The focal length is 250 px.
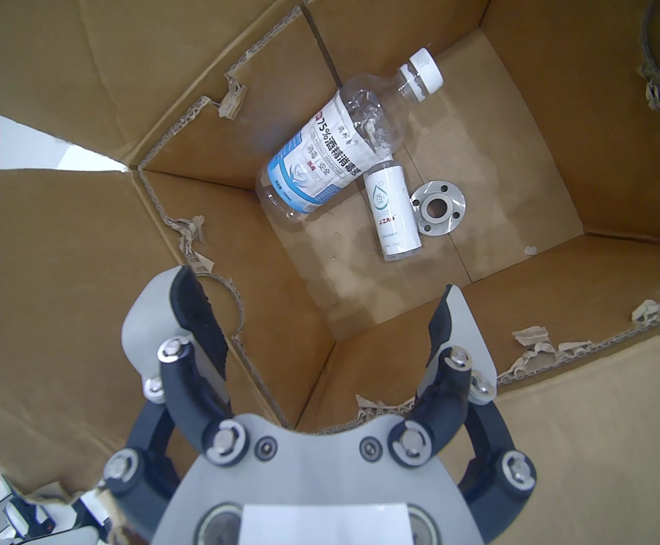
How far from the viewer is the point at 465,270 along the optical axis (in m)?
0.266

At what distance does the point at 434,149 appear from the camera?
25.1 centimetres

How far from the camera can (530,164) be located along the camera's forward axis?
0.229 metres

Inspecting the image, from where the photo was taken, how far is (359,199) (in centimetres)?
28.3

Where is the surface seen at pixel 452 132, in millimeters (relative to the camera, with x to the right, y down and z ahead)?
(133, -145, 243)

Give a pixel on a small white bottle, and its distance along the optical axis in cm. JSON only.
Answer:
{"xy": [394, 209], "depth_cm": 23.9}

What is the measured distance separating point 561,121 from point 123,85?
0.317 metres

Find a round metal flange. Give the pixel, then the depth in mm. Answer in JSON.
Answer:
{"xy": [439, 207], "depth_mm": 255}

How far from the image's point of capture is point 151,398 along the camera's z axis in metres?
0.071

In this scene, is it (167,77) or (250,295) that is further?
(250,295)

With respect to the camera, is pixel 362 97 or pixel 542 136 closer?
pixel 362 97

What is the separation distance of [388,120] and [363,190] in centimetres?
9.0

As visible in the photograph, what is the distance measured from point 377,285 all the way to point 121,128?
10.52 inches

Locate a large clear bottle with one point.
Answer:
[336, 149]

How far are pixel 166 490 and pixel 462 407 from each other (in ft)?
0.276

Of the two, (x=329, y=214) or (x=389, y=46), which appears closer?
(x=389, y=46)

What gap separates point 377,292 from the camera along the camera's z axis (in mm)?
297

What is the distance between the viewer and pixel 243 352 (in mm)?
190

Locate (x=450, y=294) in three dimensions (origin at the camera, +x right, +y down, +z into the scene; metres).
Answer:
(0.059, 0.009, 0.112)

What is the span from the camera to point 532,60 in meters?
0.178
